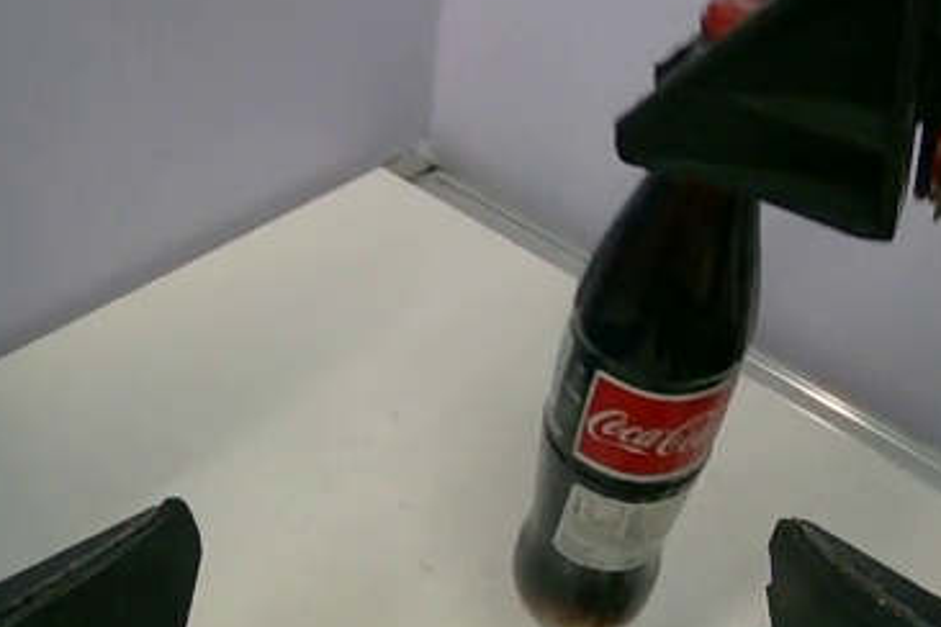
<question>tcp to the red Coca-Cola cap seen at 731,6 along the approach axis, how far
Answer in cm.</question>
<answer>It's 16.6 centimetres.</answer>
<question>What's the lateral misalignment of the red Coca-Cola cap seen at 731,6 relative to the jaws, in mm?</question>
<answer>My estimate is 59 millimetres to the right.</answer>
